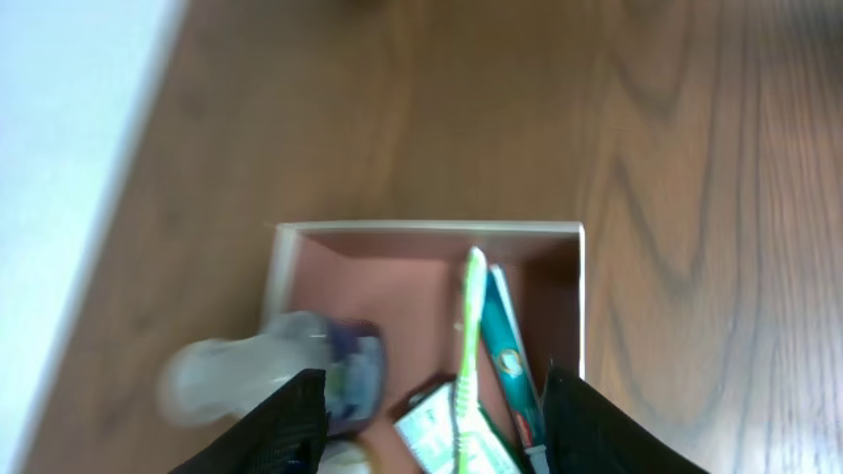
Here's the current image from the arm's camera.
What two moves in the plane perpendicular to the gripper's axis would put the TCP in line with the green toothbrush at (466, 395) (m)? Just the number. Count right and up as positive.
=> (0.029, -0.142)
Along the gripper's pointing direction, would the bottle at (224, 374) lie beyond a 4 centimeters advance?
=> Yes
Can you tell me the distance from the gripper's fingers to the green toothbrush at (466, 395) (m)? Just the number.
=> 0.197
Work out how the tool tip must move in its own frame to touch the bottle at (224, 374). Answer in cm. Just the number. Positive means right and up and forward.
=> (-9.5, -7.7, 8.4)
